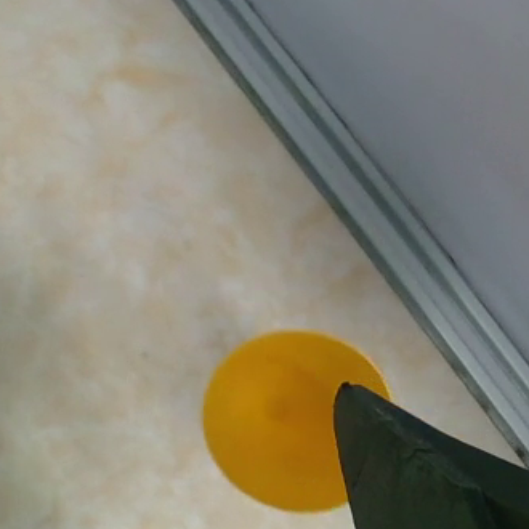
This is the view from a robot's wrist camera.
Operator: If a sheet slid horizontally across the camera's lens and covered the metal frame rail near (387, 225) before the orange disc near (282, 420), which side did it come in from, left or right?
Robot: right
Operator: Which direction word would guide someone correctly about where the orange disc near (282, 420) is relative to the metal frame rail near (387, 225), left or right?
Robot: left
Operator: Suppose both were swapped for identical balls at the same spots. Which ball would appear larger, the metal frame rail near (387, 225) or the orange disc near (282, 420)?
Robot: the orange disc
